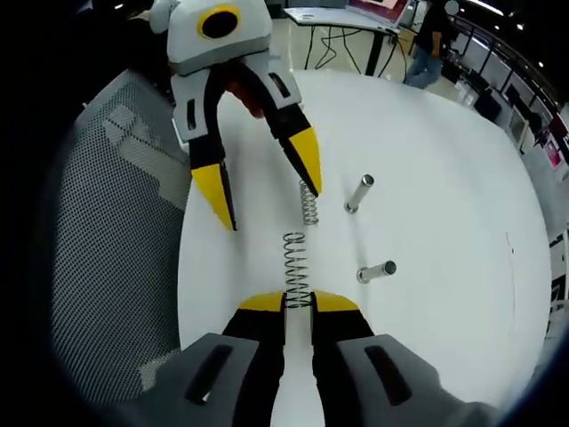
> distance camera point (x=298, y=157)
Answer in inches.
5.1 in
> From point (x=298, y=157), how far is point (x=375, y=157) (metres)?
0.168 m
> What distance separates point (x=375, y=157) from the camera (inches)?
9.7 in
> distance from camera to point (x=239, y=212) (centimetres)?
20.8 cm
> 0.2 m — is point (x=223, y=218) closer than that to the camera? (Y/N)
Y
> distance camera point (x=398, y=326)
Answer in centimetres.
15.1 cm
